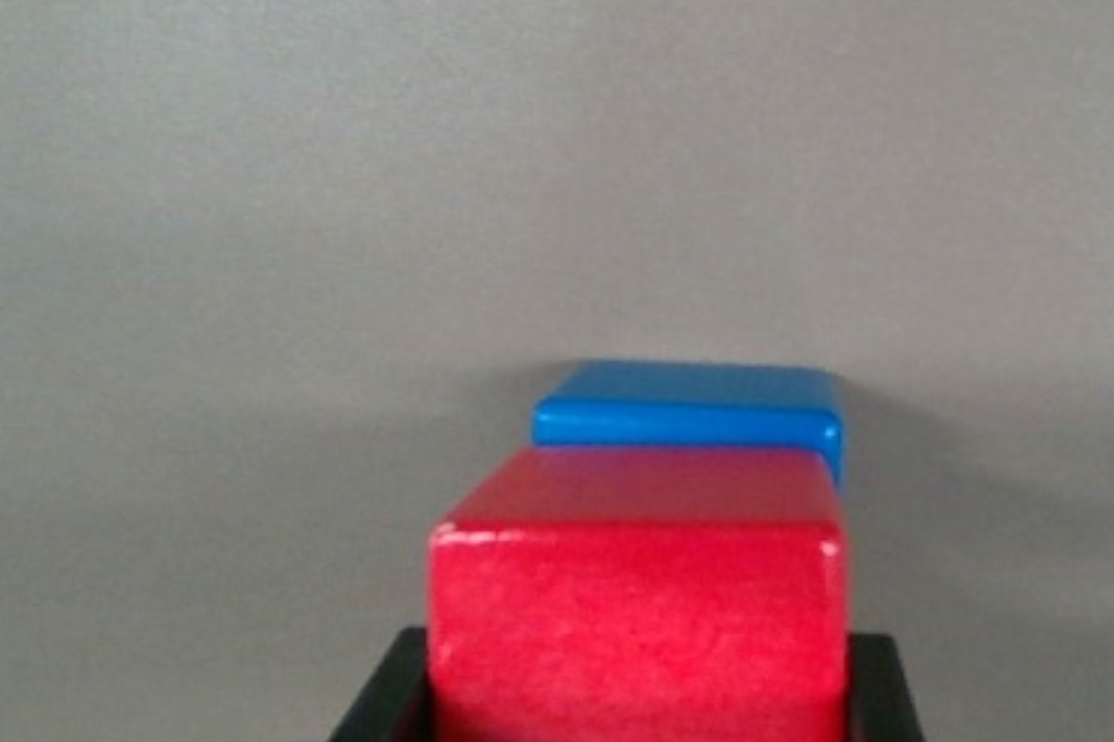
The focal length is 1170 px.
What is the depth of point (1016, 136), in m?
0.226
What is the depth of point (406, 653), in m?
0.147
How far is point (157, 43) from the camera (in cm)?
23.1
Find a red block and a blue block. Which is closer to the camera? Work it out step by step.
Red block: at (641, 617), depth ≈ 14.1 cm
Blue block: at (614, 404), depth ≈ 19.2 cm
Compare the depths: 14.1 < 19.2
Answer: red block
